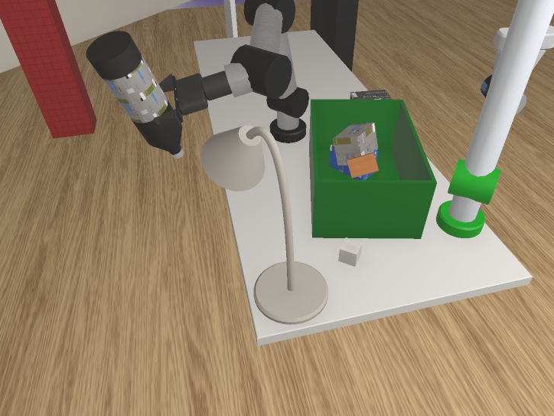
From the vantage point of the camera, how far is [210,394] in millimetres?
1432

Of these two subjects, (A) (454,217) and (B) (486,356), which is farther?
(B) (486,356)

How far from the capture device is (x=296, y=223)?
1037mm

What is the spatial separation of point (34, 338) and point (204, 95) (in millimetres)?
1309

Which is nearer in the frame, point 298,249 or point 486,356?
point 298,249

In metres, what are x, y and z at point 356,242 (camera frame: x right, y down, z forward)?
(0.178, 0.077, 0.927)

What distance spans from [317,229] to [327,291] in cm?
17.0

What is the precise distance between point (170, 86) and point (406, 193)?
22.30 inches

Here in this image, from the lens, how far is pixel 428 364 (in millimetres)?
1489

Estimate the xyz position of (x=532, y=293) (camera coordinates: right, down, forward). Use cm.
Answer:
(106.1, 35.6, 170.3)

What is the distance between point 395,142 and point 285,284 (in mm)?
591

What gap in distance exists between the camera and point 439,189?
1.121m

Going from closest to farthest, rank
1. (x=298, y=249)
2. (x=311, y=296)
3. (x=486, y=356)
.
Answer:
(x=311, y=296) < (x=298, y=249) < (x=486, y=356)

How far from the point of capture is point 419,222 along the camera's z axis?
950mm

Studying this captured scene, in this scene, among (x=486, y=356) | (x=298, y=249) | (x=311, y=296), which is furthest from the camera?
(x=486, y=356)

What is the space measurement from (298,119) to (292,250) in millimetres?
645

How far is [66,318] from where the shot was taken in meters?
1.681

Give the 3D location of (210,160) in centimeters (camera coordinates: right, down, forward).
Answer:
(-11.5, -8.3, 72.6)

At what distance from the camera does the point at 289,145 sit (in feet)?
4.267

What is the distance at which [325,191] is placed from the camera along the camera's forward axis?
0.901m

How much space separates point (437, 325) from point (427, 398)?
30.0 centimetres

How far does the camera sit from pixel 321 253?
3.149ft
